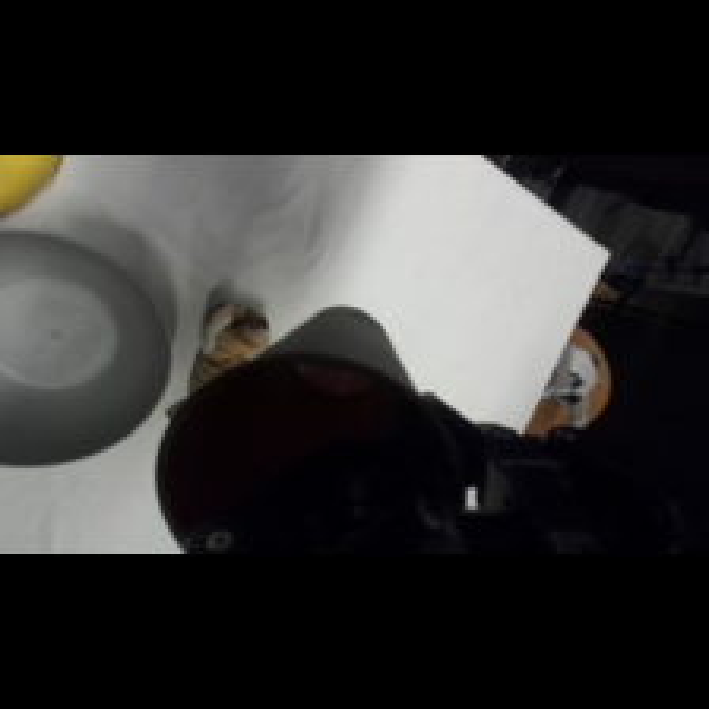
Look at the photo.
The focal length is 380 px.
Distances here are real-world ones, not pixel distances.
How much distance lies between point <55, 523> and point <444, 390>, point to point? Roughly is fine. Use a full sentence.
The distance separating point <55, 523> and point <444, 390> is roughly 46 cm.
Of the two, the grey bowl at <64, 349> and point <318, 267>, which one is farther back? Use a full sentence.
Measured from the camera, the farther of the grey bowl at <64, 349> and point <318, 267> is point <318, 267>.
Report the depth value at point <153, 511>. Roughly is fine. Use a full sentence.
The picture puts point <153, 511> at a depth of 40 cm.
What's the camera depth reading for point <204, 257>? Roughly is fine. Use a full sentence.
Seen from the camera, point <204, 257> lies at a depth of 35 cm.
Based on this photo, what's the distance between the grey bowl at <64, 349> and point <204, 257>? Roughly is fine. Use a full sentence.
The distance separating the grey bowl at <64, 349> and point <204, 257> is roughly 14 cm.
What's the straight distance from point <390, 223> over to point <318, 267>? Roughly is fine. Use a full sentence.
Point <390, 223> and point <318, 267> are 10 cm apart.
i need the depth for point <55, 523>
Roughly is fine. Use a full sentence.
Point <55, 523> appears at a camera distance of 36 cm.
Point <390, 223> or point <444, 390>, which one's closer? Use a full sentence.
Between point <444, 390> and point <390, 223>, the one closer to the camera is point <390, 223>.
